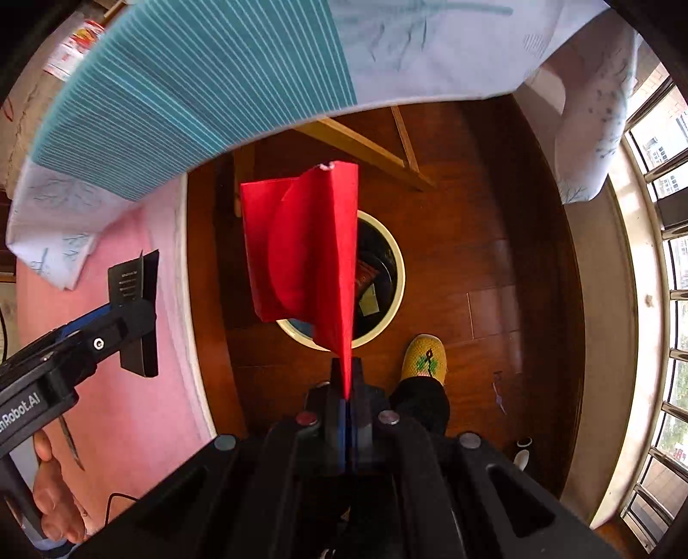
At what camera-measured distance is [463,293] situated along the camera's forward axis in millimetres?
608

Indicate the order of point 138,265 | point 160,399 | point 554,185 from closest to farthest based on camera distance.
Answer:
point 138,265, point 160,399, point 554,185

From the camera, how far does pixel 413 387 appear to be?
52.4 cm

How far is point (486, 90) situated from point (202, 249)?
22.90 inches

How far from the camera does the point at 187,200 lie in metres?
0.467

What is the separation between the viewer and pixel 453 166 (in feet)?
1.995

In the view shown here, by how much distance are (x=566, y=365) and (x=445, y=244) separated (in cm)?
51.5

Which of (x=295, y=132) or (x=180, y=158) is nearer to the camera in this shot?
(x=180, y=158)

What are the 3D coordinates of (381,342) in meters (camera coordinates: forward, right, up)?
(0.649, 0.091, -0.117)

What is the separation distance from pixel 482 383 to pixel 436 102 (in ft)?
2.709

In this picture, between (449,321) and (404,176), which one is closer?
(404,176)

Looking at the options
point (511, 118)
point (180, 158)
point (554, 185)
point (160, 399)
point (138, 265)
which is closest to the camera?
point (138, 265)

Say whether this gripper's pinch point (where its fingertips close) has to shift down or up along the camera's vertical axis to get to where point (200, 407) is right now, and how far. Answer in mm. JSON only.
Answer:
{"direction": "down", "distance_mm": 183}

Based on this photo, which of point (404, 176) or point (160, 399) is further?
point (404, 176)

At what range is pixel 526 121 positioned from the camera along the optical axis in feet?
1.581

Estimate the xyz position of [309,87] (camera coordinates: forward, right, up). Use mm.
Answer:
(120, -21, 124)

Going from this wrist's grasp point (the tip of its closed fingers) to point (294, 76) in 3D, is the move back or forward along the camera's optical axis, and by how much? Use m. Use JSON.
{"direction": "back", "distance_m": 0.021}

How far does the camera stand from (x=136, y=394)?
293mm

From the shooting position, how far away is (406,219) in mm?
634

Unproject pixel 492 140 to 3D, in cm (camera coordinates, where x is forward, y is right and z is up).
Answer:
(58.3, 43.2, 45.6)

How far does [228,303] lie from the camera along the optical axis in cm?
72.8

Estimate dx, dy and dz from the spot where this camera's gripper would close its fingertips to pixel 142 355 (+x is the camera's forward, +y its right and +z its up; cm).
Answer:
(-1.5, -11.5, 0.3)

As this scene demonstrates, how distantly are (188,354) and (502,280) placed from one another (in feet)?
2.413

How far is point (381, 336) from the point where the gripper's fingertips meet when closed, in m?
0.532

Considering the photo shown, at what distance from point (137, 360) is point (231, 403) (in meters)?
0.500

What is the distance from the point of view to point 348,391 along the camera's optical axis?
3.86 inches

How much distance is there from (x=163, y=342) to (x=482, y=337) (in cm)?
69.9
